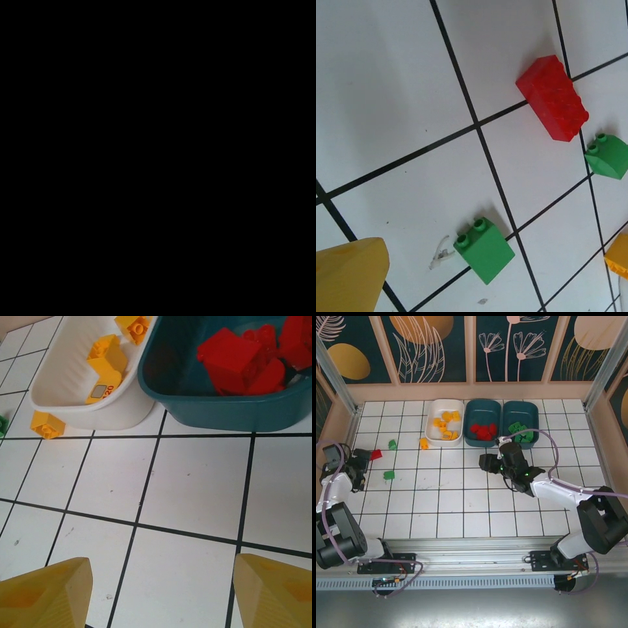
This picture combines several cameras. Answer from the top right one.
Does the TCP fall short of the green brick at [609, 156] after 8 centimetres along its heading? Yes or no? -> Yes.
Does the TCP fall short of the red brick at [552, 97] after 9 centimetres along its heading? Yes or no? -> Yes.
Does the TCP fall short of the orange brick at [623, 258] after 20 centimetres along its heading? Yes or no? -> No.
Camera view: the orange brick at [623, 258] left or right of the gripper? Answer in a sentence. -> To line up with the orange brick at [623, 258], the gripper must shift right.
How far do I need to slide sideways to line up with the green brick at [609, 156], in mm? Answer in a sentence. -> Seen from the wrist camera, the green brick at [609, 156] is offset from the fingertips by 92 millimetres right.
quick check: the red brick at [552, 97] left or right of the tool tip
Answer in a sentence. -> Relative to the end effector, the red brick at [552, 97] falls on the right.
